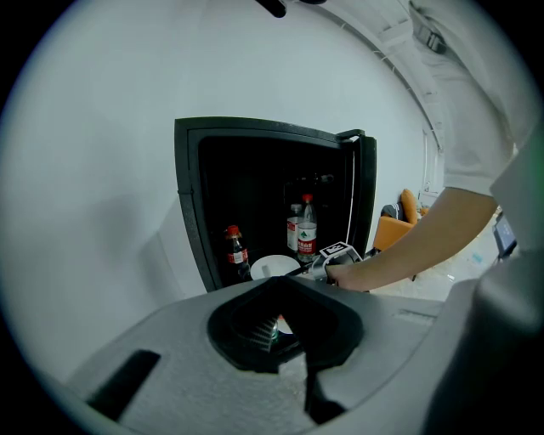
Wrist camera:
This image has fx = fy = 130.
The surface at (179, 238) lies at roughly 50.5 cm from the camera.
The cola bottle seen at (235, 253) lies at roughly 31.4 cm from the camera.
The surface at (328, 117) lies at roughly 63.7 cm from the camera.
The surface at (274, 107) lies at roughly 51.5 cm from the camera.
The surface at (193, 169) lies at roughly 16.6 cm from the camera.
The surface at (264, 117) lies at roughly 51.6 cm from the camera.
